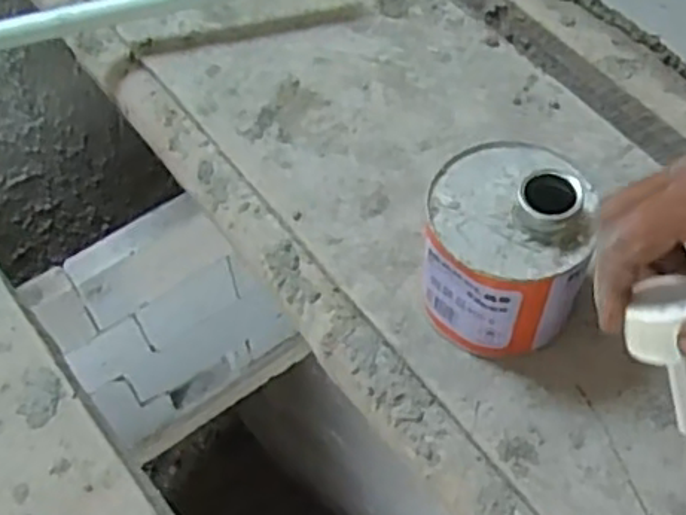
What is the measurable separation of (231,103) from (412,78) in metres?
0.146

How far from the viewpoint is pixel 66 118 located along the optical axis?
2471 mm

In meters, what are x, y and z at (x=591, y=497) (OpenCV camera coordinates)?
(0.139, 0.134, 0.470)

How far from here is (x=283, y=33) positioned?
719 millimetres

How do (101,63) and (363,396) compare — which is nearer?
(363,396)

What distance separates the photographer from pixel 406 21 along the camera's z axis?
0.712m

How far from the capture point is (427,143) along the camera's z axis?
0.629m

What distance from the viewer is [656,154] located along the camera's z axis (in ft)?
2.177

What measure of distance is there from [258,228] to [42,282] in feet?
4.480

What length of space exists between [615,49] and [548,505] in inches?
15.15

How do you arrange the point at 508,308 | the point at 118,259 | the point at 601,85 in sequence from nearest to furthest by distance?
the point at 508,308, the point at 601,85, the point at 118,259

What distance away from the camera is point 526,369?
520 mm

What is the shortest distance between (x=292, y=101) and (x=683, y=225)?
37.3 cm

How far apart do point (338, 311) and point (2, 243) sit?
230.6cm

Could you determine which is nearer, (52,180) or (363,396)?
(363,396)

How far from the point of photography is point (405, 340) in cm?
53.4

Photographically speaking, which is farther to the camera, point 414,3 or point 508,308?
point 414,3

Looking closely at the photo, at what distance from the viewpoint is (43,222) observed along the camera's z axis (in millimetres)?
2663

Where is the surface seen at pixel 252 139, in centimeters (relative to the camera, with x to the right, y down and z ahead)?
(-6.9, -9.0, 64.5)

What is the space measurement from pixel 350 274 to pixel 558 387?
15.2cm

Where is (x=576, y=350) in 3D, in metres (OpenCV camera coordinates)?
(0.145, 0.058, 0.522)

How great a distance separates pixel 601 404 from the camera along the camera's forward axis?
503 millimetres

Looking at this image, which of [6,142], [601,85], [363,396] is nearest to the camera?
[363,396]
